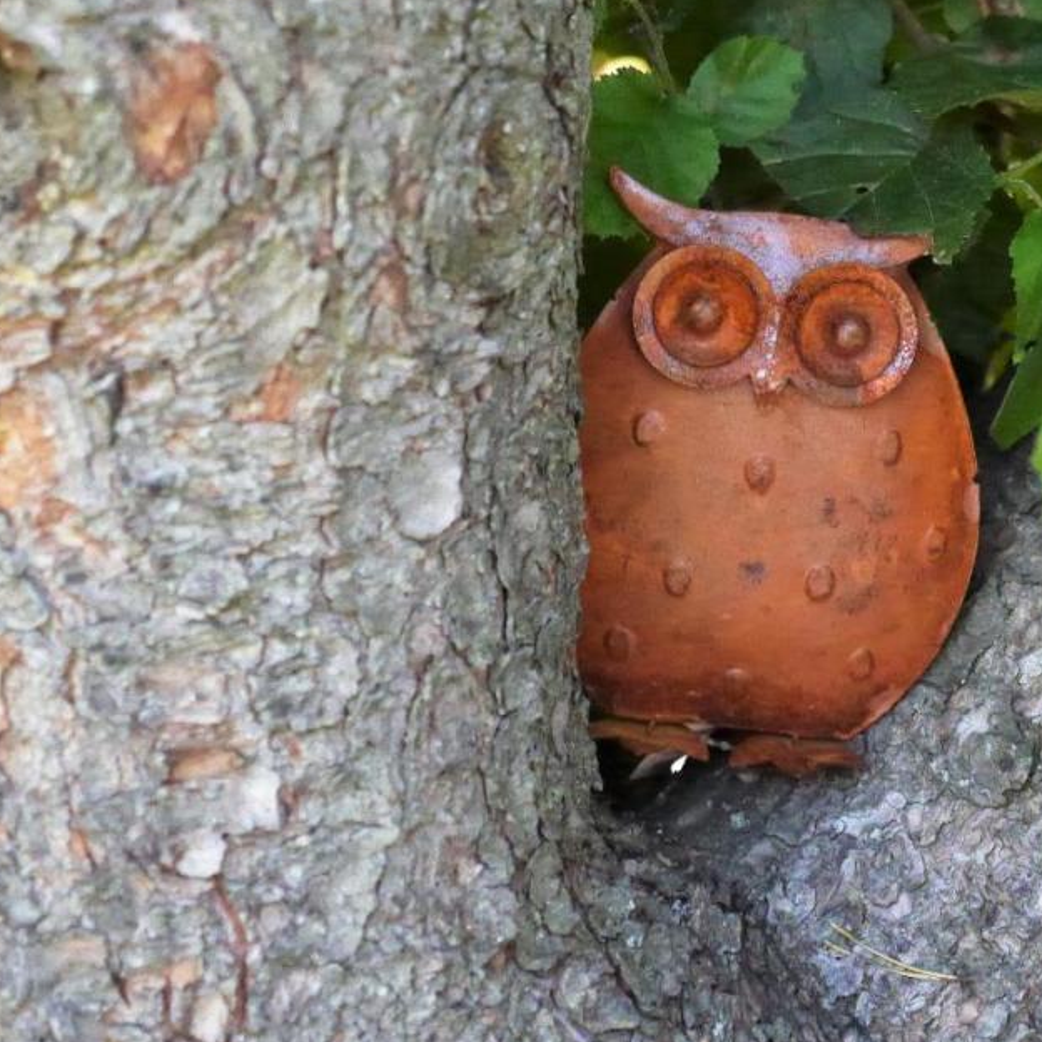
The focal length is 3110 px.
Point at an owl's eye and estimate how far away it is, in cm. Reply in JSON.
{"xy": [854, 331], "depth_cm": 86.5}
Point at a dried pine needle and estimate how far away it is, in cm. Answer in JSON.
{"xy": [890, 959], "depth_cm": 87.1}
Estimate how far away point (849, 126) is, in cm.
90.6
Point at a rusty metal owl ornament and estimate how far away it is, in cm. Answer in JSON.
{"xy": [768, 488], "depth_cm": 87.0}
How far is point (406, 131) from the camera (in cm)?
73.6
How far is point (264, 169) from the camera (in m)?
0.714
